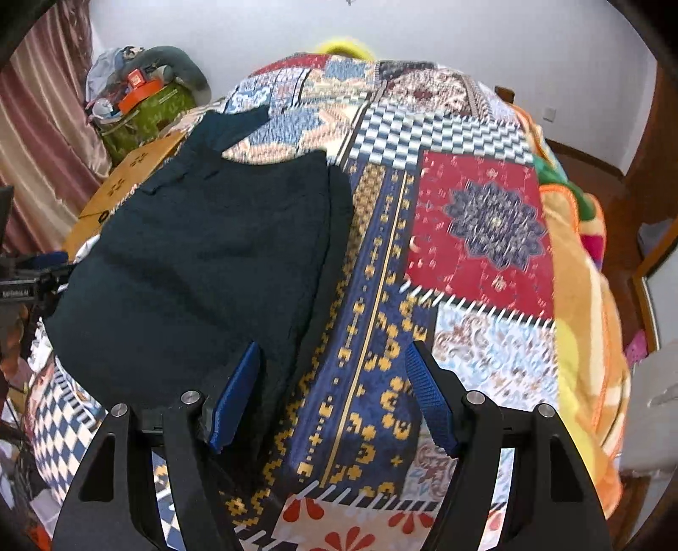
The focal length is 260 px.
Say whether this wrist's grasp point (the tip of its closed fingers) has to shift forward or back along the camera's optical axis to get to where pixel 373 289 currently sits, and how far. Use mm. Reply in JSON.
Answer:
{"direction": "forward", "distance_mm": 58}

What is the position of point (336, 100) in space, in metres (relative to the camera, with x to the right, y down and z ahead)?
(0.007, -0.354, 0.423)

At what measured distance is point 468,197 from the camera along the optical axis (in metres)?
0.25

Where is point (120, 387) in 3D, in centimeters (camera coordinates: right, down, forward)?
(-13.3, 6.6, 11.4)

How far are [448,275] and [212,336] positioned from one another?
189 millimetres

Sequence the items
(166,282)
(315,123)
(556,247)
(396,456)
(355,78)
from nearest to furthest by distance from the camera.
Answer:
(396,456)
(166,282)
(556,247)
(315,123)
(355,78)

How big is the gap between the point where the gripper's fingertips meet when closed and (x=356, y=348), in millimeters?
32

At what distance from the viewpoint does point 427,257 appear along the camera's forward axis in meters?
0.22

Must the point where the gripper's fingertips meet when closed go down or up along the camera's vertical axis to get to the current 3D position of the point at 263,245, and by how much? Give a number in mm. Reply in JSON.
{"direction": "up", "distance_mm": 61}

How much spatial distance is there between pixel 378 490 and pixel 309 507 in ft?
0.13

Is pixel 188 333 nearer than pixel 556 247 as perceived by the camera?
Yes

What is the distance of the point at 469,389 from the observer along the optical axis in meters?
0.16

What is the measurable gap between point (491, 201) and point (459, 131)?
134 mm

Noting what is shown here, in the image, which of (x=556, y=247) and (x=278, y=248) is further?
(x=556, y=247)

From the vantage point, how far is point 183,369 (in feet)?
0.42

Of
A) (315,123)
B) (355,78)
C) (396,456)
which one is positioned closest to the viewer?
(396,456)

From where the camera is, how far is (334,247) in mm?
166

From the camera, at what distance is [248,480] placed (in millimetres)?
96

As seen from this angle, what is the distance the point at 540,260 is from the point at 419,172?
171mm

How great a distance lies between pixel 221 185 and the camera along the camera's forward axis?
20.7 centimetres

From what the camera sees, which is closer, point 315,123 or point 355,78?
point 315,123

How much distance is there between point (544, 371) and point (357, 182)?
26.5cm

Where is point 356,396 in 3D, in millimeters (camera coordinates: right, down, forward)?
(13, 65, 141)

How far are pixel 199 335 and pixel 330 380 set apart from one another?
0.267 feet

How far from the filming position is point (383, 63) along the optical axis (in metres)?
0.49

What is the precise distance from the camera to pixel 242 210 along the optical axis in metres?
0.19

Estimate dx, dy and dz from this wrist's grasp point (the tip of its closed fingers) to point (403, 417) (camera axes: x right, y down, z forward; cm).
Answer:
(4.2, 4.5, 1.1)
